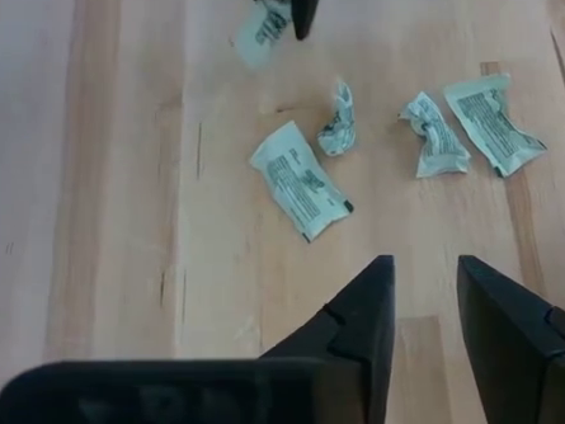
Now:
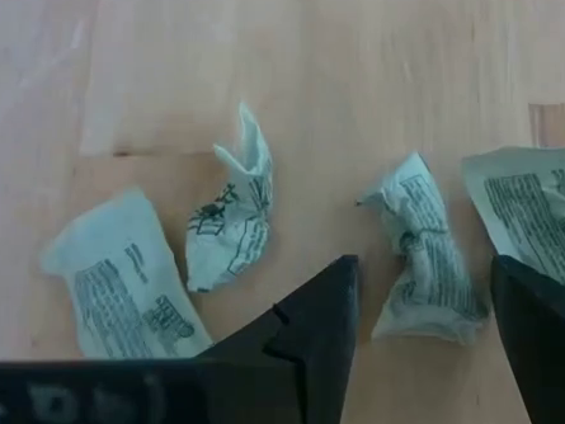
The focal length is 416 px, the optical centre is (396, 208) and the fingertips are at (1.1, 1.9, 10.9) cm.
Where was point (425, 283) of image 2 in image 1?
[436, 143]
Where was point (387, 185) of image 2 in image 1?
[411, 105]
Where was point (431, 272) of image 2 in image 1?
[438, 138]
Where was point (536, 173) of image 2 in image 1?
[482, 92]
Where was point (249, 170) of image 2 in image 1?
[345, 101]
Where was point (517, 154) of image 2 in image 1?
[470, 83]
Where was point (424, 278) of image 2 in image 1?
[436, 141]
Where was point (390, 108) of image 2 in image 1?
[408, 73]
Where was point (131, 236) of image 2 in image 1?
[291, 144]
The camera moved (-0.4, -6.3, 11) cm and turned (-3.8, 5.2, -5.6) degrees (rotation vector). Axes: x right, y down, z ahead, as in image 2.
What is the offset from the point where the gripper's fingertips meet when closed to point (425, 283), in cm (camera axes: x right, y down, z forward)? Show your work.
Same point in image 1: (436, 143)
Lens distortion: small
With the camera's turn undone = (436, 143) rotated by (3.8, -5.2, 5.6) degrees = (406, 117)
Shift in y = 117 - 283 = -166 px
Pixels from centre = 117 - 208 = -91 px
Depth = (focal length · move down - pixels from centre · move ahead) / shift = (416 · (-6.3) - (-91) · 11) / (-166) = (-2620.8 - (-1001)) / (-166) = -1619.8 / (-166) = 9.8 cm
Right of the camera = (x - centre x) · depth / focal length = (425 - 396) · 9.8 / 416 = 0.7 cm
Down from the camera = (y - centre y) · depth / focal length = (283 - 208) · 9.8 / 416 = 1.8 cm
From the fingertips = (right, down, depth) - fingertips = (0.7, 1.8, 9.8) - (1.1, 1.9, 10.9) = (-0.4, -0.1, -1.1) cm
Would closing now pinch that exact spot? yes
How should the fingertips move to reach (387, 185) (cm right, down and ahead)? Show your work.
Same point in image 1: (411, 105)
Lens distortion: small
With the camera's turn undone = (411, 105) rotated by (3.8, -5.2, 5.6) degrees = (385, 75)
Shift in y = 75 - 185 = -110 px
Pixels from centre = 75 - 208 = -133 px
Depth = (focal length · move down - pixels from centre · move ahead) / shift = (416 · (-6.3) - (-133) · 11) / (-110) = (-2620.8 - (-1463)) / (-110) = -1157.8 / (-110) = 10.5 cm
Right of the camera = (x - centre x) · depth / focal length = (387 - 396) · 10.5 / 416 = -0.2 cm
Down from the camera = (y - centre y) · depth / focal length = (185 - 208) · 10.5 / 416 = -0.6 cm
From the fingertips = (right, down, depth) - fingertips = (-0.2, -0.6, 10.5) - (1.1, 1.9, 10.9) = (-1.3, -2.5, -0.4) cm
Would closing now pinch that exact spot? no
